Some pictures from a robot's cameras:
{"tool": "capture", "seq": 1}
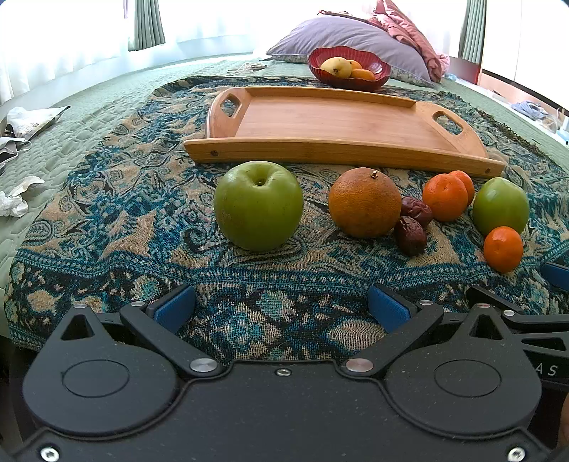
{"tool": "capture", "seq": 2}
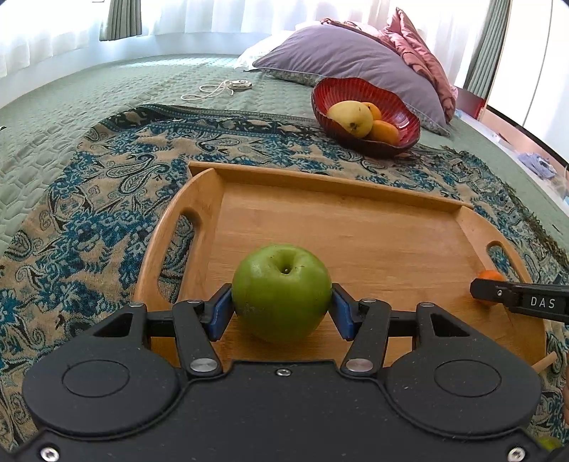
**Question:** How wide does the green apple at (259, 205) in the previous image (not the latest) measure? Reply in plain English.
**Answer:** I'd estimate 0.053 m.

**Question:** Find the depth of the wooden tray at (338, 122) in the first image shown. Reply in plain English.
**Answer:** The wooden tray at (338, 122) in the first image shown sits about 0.332 m away.

